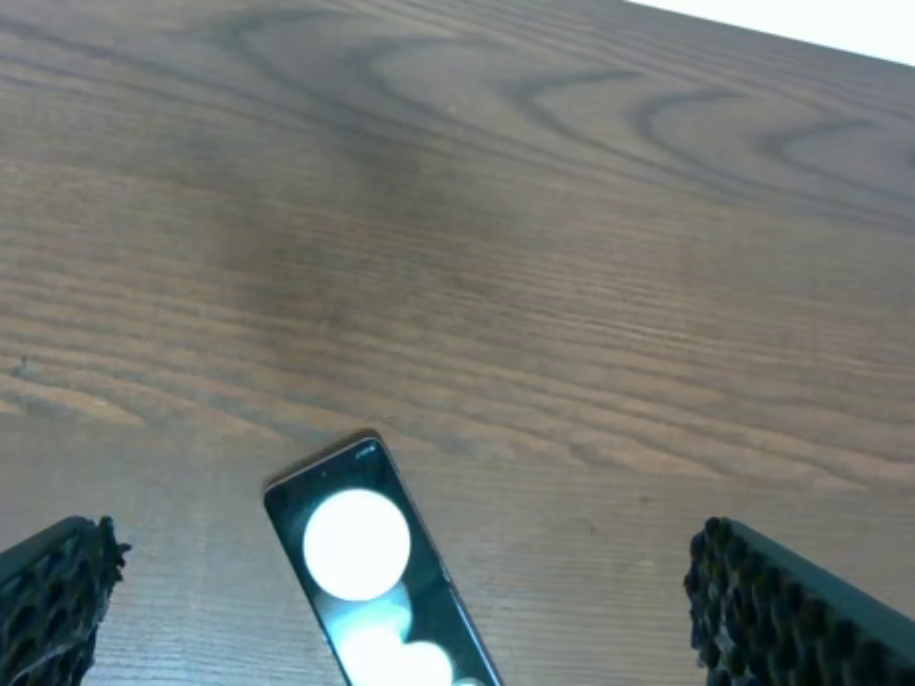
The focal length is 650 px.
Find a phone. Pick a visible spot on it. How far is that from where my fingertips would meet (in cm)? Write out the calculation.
Where the fingertips would meet: pixel (398, 557), depth ~ 9.5 cm
Phone: pixel (388, 607), depth ~ 33.4 cm
Forward = object depth - fingertip depth = 33.4 - 9.5 = 23.9 cm
Right of the fingertips ~ -0.7 cm
Down from the fingertips ~ 11.1 cm
Straight-line distance = sqrt(forward**2 + right**2 + down**2) = sqrt(23.9**2 + (-0.7)**2 + 11.1**2) = 26.4 cm
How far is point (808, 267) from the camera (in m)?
0.456
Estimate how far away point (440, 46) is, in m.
0.445
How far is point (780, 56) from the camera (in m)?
0.508
